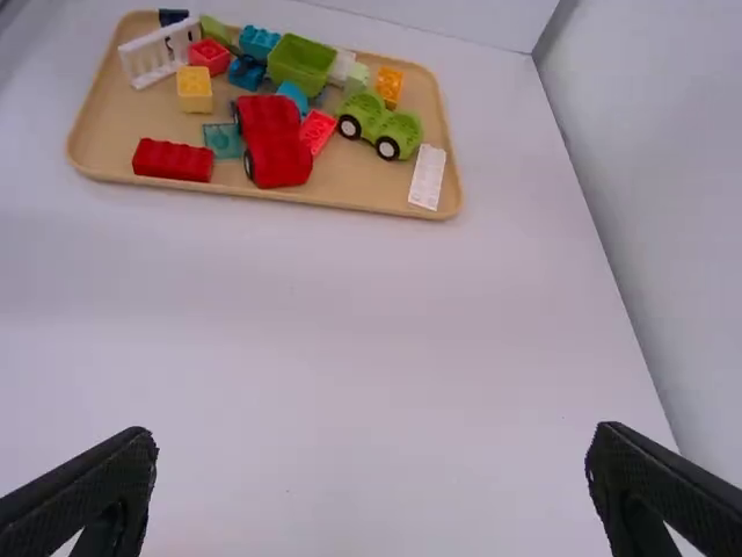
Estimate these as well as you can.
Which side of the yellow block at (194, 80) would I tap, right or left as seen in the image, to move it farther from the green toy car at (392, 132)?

right

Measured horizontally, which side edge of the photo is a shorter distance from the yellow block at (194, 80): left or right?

left

